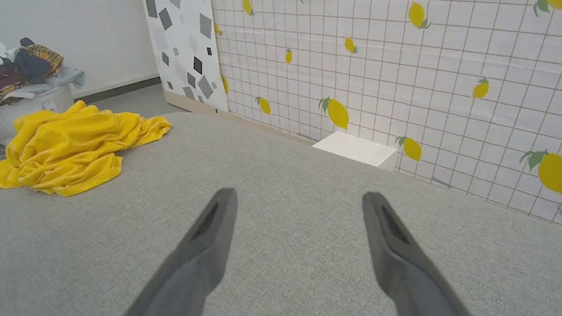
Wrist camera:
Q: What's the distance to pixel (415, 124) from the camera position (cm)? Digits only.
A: 85.6
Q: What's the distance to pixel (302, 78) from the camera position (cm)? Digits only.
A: 105.2
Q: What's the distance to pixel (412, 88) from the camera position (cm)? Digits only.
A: 82.1
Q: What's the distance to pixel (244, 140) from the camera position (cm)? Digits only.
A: 52.3
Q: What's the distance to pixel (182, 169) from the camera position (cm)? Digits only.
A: 43.5
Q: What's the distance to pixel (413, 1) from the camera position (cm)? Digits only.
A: 74.4
